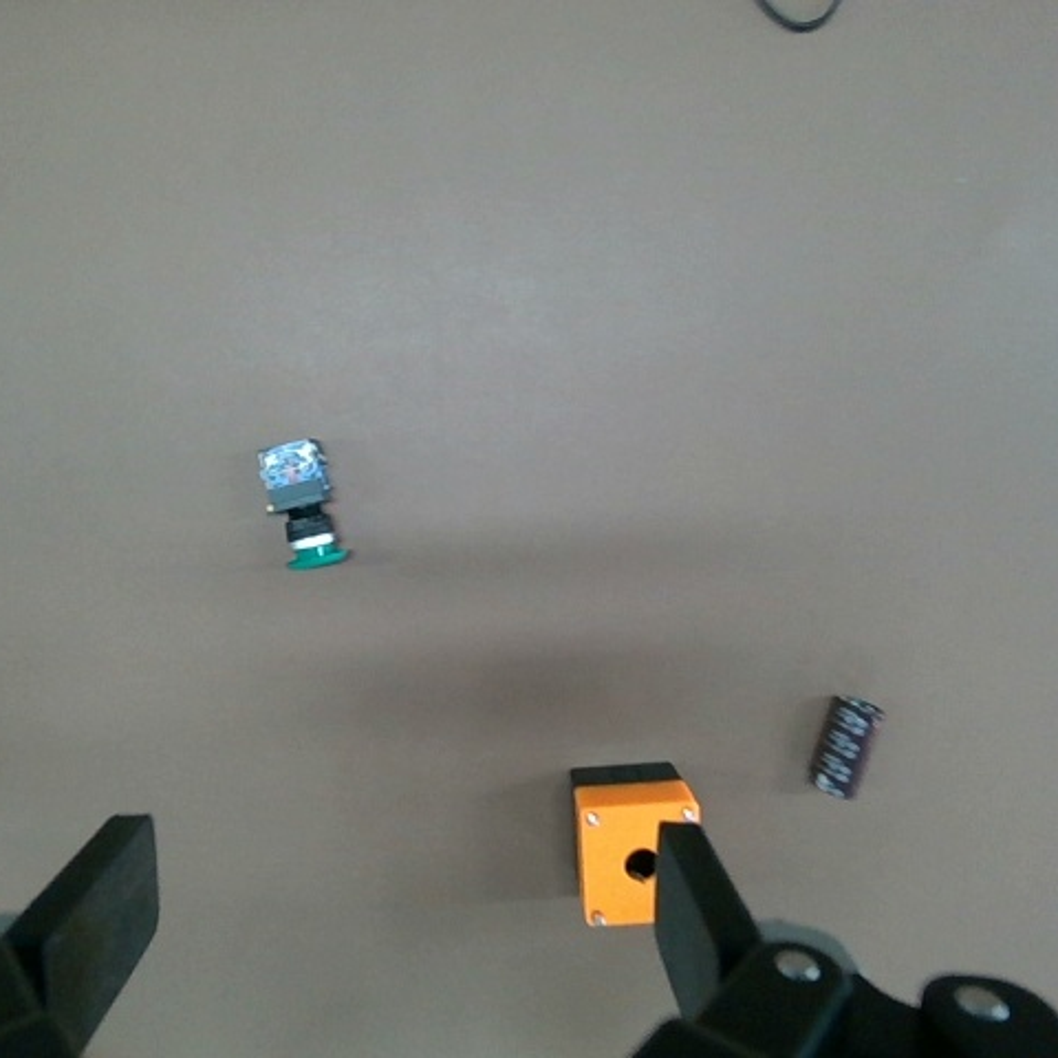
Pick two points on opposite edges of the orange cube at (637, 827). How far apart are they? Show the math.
Actual span: about 9.7 cm
Edge pixels: (635, 766), (642, 925)
Apparent span = sqrt((642 - 635)^2 + (925 - 766)^2) = 159 px
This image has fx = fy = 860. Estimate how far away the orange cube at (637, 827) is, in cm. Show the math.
Distance from the camera = focal length * actual span / apparent span = 860 * 9.7 / 159 = 52.5 cm
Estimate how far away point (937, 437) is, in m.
0.550
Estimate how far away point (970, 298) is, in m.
0.538
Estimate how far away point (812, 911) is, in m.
0.596
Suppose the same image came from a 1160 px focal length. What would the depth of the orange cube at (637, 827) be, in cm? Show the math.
Distance from the camera = focal length * actual span / apparent span = 1160 * 9.7 / 159 = 70.8 cm
